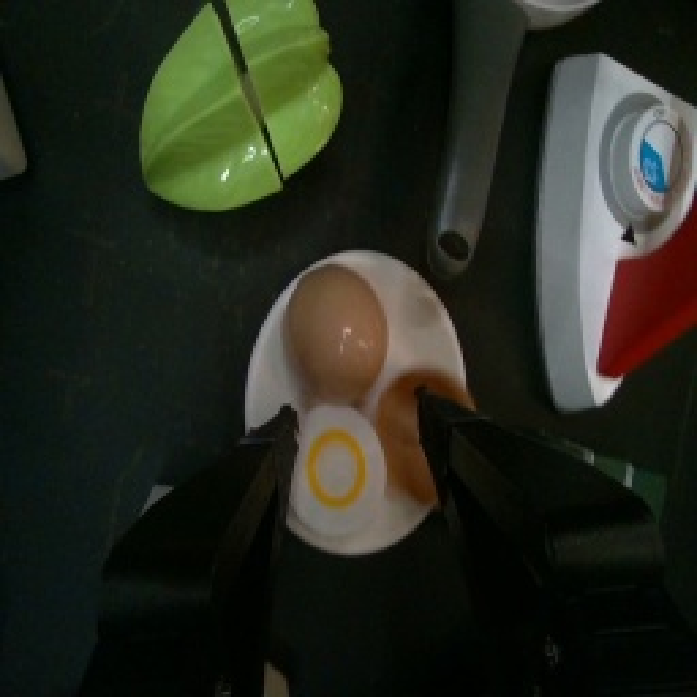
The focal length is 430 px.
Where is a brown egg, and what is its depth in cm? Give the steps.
Location: (341, 325)
Endpoints: (284, 334), (385, 334)
Span in the image = 385 − 284 = 101 px
Actual span ≈ 4.0 cm
Distance = focal length × actual span / span in the image = 430 × 4.0 / 101 = 17.0 cm
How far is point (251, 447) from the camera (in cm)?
11.3
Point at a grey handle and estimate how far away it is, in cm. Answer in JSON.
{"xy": [477, 140], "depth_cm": 16.3}
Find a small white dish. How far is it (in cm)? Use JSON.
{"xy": [279, 385], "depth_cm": 18.1}
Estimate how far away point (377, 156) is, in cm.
19.5
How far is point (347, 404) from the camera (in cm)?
17.1
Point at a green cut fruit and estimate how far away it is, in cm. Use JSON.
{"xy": [246, 107], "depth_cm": 14.0}
